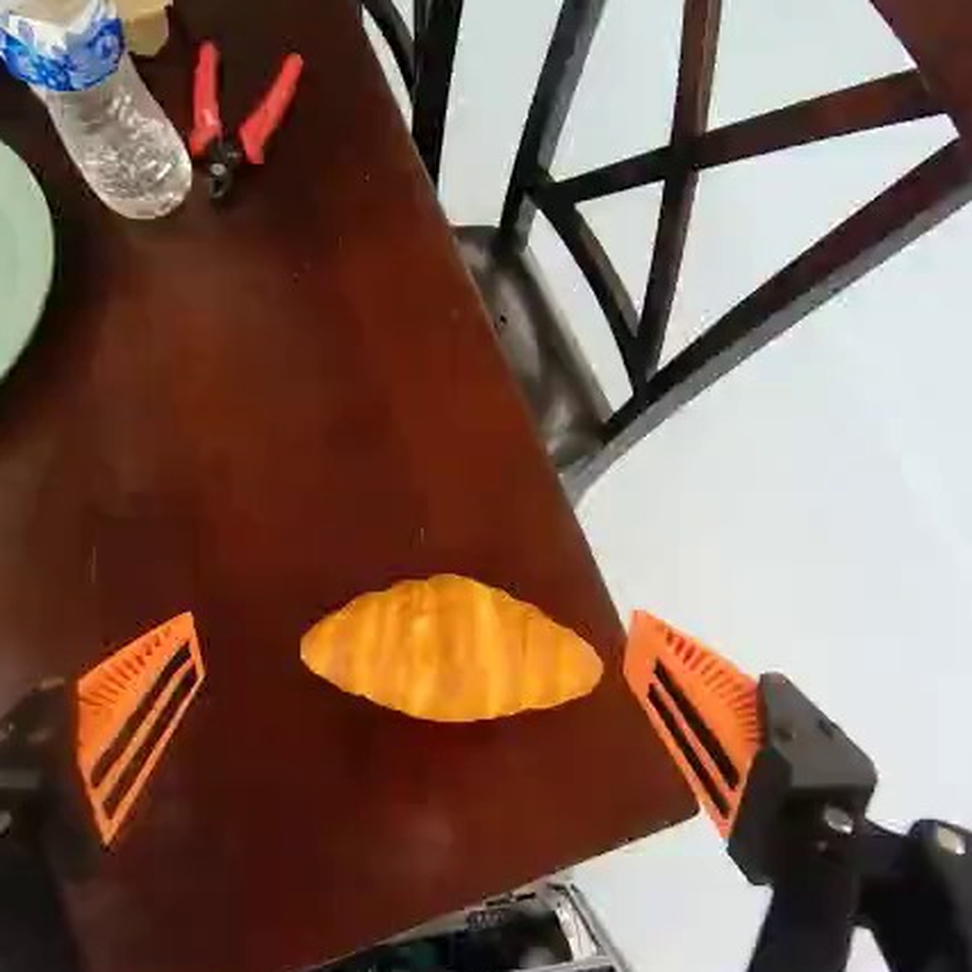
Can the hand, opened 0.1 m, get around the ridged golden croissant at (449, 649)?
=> yes
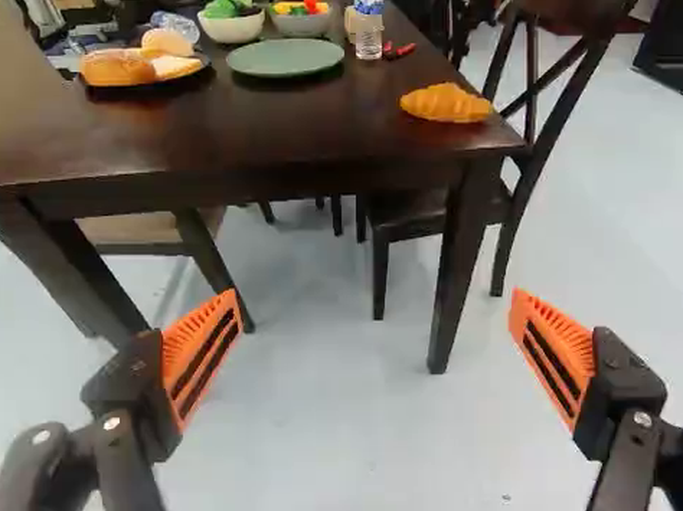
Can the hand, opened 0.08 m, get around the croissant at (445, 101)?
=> yes
